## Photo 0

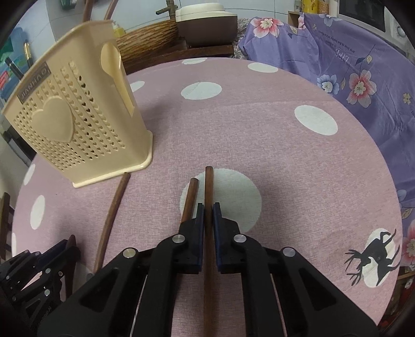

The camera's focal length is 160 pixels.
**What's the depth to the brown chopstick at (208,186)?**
14.0 centimetres

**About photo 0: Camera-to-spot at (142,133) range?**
16.6 centimetres

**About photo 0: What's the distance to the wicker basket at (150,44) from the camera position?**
48.0 centimetres

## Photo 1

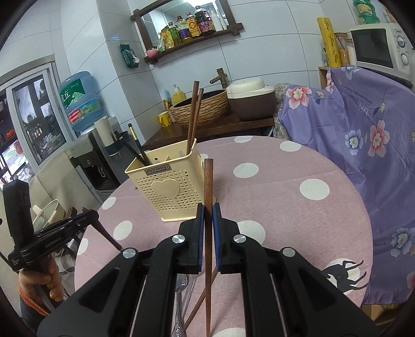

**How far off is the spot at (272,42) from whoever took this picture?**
78.9 centimetres

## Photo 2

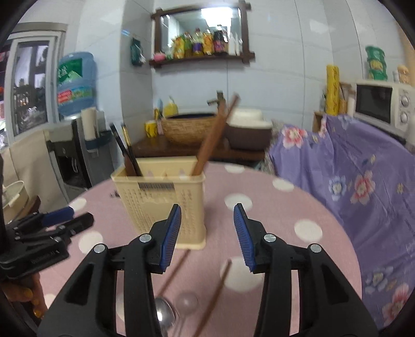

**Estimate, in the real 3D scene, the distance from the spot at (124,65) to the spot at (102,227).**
91.8 centimetres

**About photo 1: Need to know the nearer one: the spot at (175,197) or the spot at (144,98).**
the spot at (175,197)

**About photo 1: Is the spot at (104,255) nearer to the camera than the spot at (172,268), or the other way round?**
the spot at (172,268)

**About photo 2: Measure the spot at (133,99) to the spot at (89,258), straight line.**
108.1 centimetres

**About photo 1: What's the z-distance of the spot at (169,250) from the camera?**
7.0 centimetres

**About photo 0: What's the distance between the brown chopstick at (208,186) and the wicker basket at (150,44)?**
66.8 centimetres

